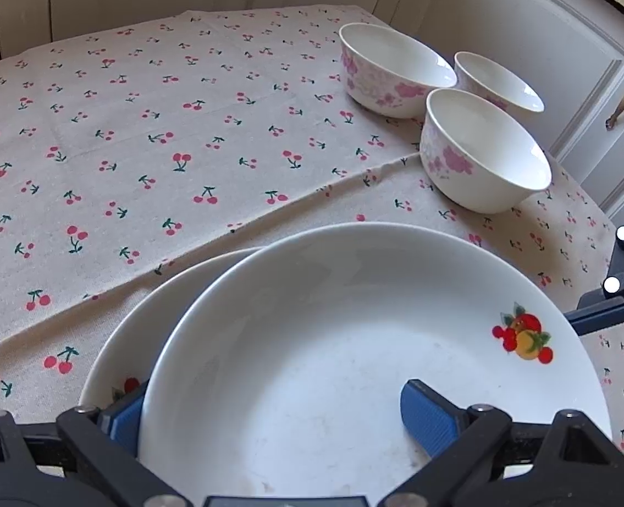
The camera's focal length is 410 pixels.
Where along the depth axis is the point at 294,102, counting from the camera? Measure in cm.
About 31.7 cm
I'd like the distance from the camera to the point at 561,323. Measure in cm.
About 14.8 cm
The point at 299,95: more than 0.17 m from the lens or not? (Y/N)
Y
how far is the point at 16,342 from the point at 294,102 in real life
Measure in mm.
About 263 mm
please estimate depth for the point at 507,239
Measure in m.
About 0.291 m
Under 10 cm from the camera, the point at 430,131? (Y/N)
N
